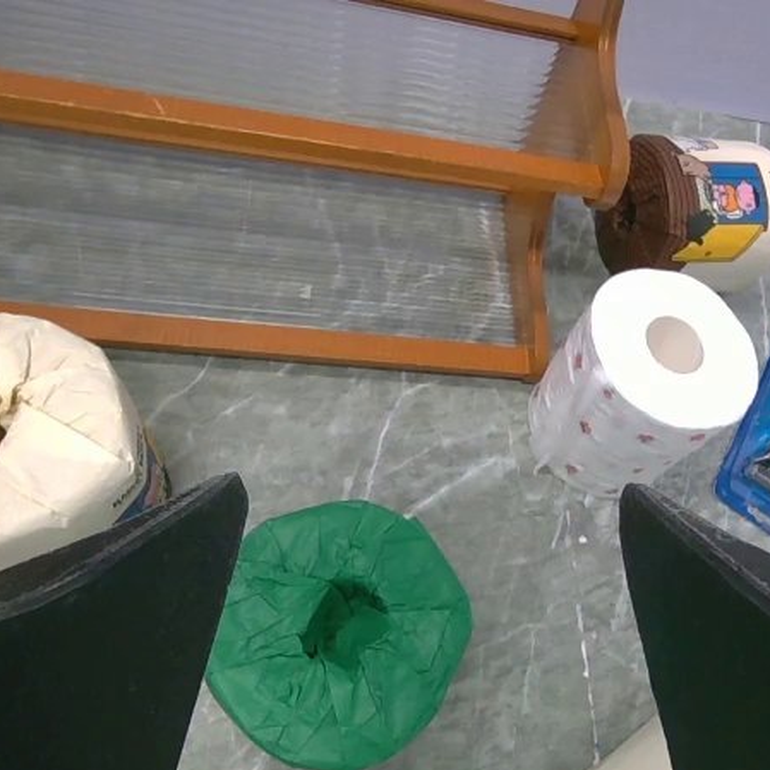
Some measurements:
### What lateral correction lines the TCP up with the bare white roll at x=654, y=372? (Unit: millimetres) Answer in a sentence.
The left/right displacement of the bare white roll at x=654, y=372 relative to the tool tip is 114 millimetres to the right.

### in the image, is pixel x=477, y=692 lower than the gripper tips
Yes.

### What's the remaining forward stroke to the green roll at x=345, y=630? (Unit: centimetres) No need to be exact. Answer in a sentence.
In the gripper's forward direction, the gap from the tips to the green roll at x=345, y=630 measures 3 centimetres.

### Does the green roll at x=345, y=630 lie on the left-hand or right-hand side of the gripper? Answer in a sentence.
Relative to my fingers, the green roll at x=345, y=630 is on my left.

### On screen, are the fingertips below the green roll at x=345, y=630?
No.

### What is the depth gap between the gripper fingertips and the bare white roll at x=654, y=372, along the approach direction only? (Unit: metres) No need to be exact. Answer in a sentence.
For the fingertips to be even with the bare white roll at x=654, y=372, the arm must advance 0.18 metres.

